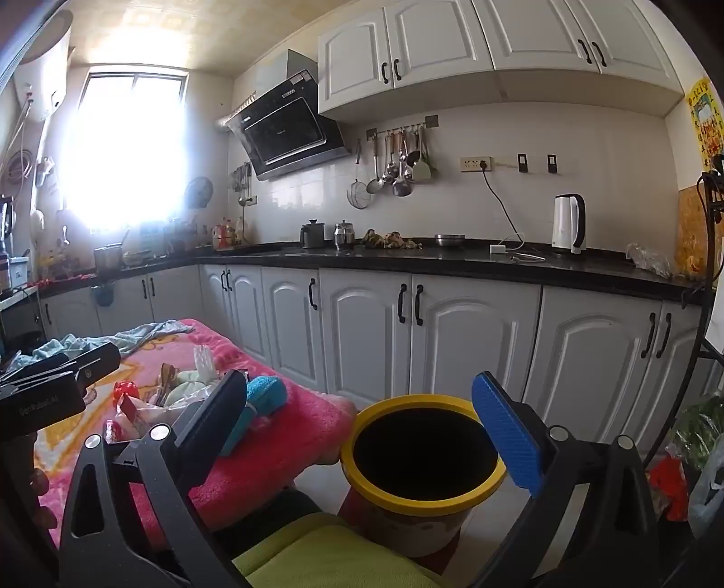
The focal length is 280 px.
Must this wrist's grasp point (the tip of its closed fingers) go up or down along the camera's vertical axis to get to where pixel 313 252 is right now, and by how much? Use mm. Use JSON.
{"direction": "up", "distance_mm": 237}

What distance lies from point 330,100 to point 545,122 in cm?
105.5

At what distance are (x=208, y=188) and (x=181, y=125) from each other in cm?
74.4

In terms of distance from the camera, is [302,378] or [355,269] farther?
[302,378]

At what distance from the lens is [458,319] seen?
775 millimetres

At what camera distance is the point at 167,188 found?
1.881 meters

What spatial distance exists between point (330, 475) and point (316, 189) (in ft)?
5.314

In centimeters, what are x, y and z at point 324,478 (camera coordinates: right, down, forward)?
(-12.3, 63.1, 81.2)

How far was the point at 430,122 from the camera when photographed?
3.919 feet

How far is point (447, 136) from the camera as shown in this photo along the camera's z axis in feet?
3.819

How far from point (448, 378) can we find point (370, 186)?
1.101 metres

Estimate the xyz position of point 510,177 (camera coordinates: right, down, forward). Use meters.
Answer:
(0.683, -0.542, 1.041)

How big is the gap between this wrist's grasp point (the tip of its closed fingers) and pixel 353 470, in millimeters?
288

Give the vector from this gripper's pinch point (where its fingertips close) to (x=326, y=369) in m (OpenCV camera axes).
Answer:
(-0.142, 0.275, 1.034)

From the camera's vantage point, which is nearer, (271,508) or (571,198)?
(271,508)

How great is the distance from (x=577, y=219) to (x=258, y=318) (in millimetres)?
1527

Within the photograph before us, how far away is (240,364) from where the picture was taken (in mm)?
549

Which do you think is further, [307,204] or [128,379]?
[307,204]

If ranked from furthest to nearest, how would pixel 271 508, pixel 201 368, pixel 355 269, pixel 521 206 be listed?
pixel 521 206 → pixel 355 269 → pixel 201 368 → pixel 271 508

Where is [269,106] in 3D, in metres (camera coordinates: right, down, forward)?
(-0.572, -1.204, 1.384)

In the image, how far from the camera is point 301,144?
1.553 meters

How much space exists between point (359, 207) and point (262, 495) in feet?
4.928

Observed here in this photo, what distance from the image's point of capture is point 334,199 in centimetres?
165.0

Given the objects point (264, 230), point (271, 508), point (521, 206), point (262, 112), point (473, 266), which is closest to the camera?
point (271, 508)

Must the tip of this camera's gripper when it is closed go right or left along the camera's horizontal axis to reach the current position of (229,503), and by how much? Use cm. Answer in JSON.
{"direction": "left", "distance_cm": 14.7}

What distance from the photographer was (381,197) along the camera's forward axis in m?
1.458

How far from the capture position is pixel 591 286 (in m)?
0.514
